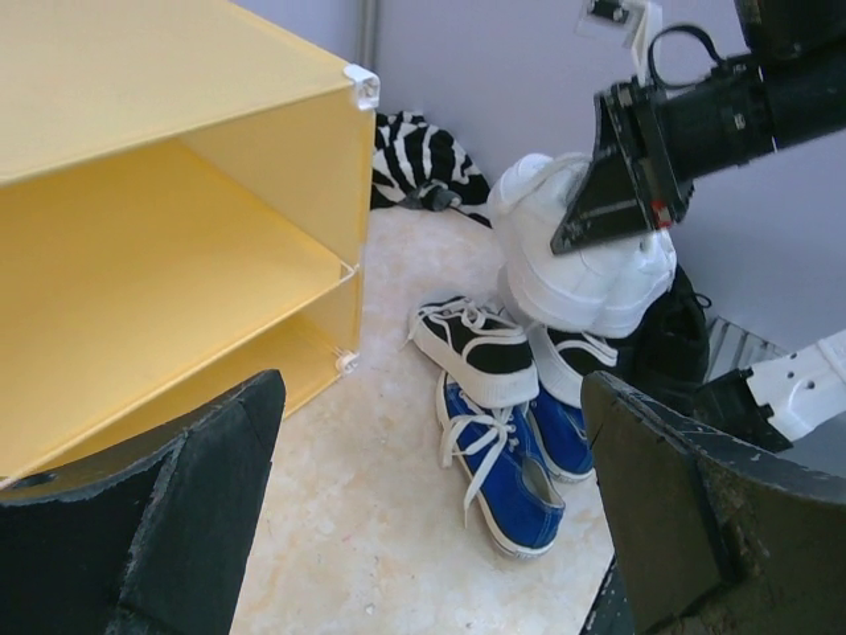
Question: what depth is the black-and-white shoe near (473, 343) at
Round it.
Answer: Close to 54 centimetres.

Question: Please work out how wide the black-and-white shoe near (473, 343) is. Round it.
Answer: Probably around 9 centimetres.

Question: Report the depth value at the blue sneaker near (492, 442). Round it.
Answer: Around 54 centimetres.

